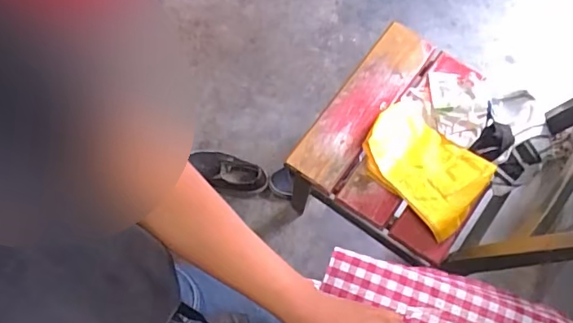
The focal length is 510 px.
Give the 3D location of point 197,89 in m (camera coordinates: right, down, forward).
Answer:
(-0.273, -0.223, 1.666)

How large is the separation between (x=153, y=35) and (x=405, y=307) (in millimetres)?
1329

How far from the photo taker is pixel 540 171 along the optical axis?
1.387m

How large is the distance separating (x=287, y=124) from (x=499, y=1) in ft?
2.634

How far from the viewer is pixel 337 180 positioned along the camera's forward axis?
40.18 inches

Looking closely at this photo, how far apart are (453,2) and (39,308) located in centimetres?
158.9

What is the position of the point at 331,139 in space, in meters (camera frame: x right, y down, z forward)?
(0.095, -0.044, 1.050)

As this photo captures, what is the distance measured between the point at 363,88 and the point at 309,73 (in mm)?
515

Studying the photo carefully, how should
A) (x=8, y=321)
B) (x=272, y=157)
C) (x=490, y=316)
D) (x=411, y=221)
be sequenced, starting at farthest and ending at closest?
(x=272, y=157), (x=411, y=221), (x=490, y=316), (x=8, y=321)

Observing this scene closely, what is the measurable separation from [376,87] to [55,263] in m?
0.874

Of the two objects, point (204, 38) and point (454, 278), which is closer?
point (454, 278)

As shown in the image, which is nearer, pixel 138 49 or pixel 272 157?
pixel 272 157

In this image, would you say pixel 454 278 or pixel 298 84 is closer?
pixel 454 278

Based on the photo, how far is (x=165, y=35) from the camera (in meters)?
1.693

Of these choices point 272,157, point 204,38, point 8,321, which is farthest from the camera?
point 204,38

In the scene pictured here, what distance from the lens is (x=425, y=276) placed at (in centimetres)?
67.8

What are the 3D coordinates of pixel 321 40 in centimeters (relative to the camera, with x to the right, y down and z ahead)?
(11.5, -37.2, 162.7)

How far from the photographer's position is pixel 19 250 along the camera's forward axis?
0.872 feet

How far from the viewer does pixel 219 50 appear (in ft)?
5.427

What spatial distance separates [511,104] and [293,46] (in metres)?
0.783

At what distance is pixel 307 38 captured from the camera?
1.644 metres

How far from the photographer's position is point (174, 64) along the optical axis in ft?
5.517

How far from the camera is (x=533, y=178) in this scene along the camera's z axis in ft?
4.615
